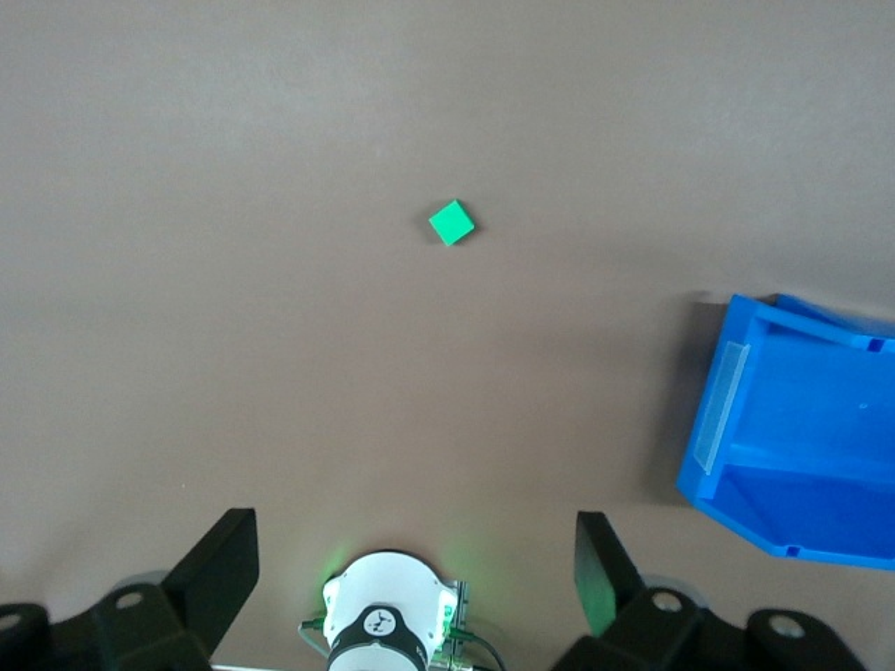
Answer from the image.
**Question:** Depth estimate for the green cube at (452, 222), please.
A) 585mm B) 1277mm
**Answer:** A

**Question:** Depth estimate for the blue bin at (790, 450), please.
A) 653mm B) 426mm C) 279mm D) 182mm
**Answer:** A

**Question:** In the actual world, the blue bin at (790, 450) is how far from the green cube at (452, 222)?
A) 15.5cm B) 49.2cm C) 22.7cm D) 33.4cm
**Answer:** B

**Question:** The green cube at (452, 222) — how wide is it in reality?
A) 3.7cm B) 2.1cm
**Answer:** A

